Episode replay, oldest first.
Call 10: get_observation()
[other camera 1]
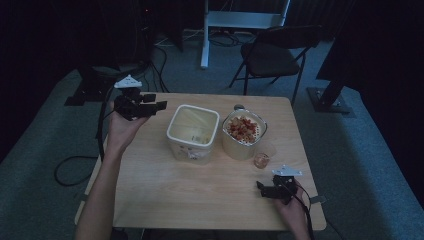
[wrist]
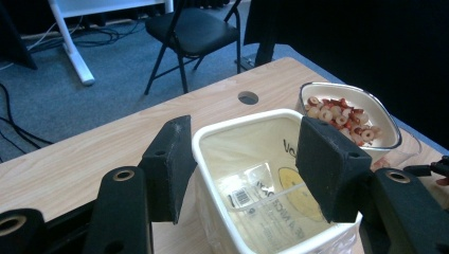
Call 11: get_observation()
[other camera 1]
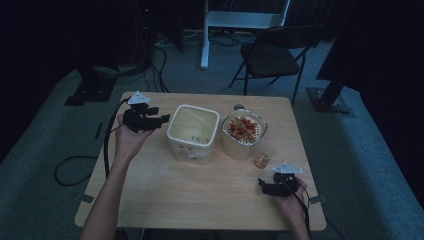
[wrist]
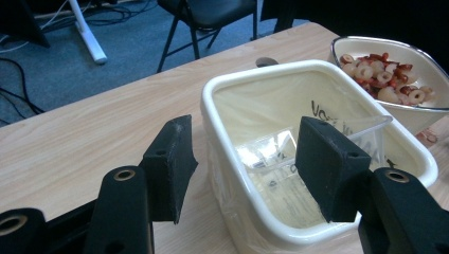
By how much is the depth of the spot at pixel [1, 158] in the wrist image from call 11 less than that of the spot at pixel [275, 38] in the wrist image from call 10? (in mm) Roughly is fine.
1254 mm
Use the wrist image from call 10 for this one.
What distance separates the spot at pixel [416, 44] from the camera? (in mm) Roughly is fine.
about 840 mm
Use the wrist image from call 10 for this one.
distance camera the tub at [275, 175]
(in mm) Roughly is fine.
about 367 mm
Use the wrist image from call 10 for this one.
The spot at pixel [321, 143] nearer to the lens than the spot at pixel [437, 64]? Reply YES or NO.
YES
